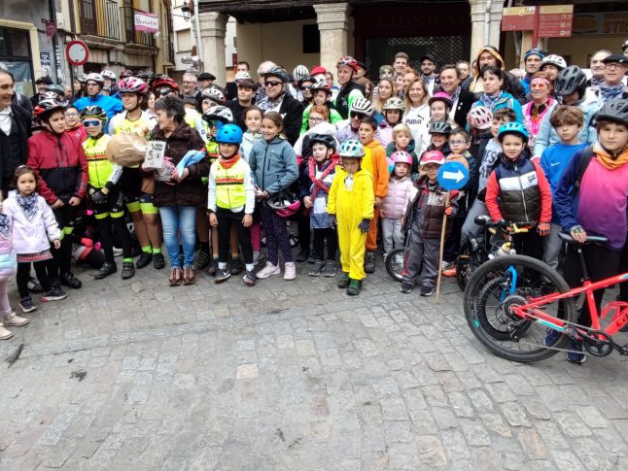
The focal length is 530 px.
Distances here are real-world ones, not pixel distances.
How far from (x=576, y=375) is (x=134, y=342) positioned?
131 inches

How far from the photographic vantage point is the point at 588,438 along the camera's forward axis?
3.19 metres

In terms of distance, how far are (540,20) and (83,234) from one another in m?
9.14

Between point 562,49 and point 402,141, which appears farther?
point 562,49

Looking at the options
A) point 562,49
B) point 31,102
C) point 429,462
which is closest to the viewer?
point 429,462

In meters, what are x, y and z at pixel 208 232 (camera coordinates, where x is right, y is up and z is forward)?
(-1.21, 0.05, 5.96)

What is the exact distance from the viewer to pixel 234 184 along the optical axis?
17.2 feet

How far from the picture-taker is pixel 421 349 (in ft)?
13.6

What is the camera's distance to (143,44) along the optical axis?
19.7m

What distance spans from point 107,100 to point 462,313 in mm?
5098

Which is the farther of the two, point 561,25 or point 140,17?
point 140,17

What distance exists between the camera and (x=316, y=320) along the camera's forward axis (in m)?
4.62

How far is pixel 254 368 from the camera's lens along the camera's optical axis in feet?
12.8

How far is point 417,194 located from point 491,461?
105 inches

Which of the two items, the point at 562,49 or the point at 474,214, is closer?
the point at 474,214

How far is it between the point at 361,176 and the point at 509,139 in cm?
141

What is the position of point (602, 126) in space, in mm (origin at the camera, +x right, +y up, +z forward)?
(2026, 779, 3751)

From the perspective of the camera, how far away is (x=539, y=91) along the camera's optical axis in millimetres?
5265

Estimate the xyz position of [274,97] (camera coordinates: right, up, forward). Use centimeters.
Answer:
(-50, 174, 644)

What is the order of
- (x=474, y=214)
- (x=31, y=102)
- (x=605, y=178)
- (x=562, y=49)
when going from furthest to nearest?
(x=562, y=49) > (x=31, y=102) > (x=474, y=214) > (x=605, y=178)

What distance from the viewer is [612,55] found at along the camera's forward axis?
5355 millimetres

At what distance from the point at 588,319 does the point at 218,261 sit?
346cm

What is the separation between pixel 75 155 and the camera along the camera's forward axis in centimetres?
520
